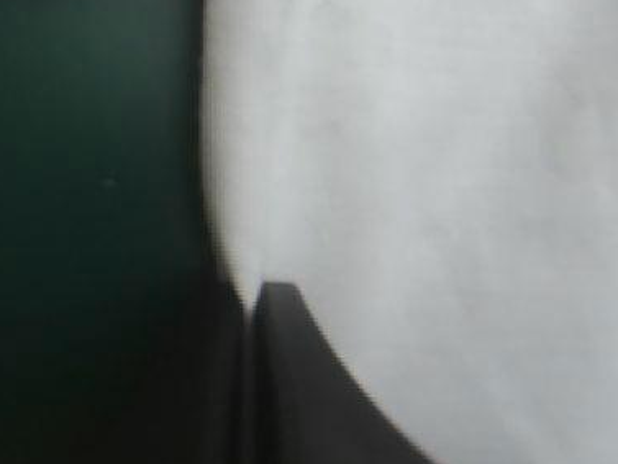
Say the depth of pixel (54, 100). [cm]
11.5 cm
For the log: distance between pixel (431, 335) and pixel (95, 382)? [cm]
5.1 cm
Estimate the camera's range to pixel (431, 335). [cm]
12.9 cm
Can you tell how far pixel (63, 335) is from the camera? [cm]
12.0 cm
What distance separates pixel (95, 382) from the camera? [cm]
12.2 cm
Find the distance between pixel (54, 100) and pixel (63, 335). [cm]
3.4 cm
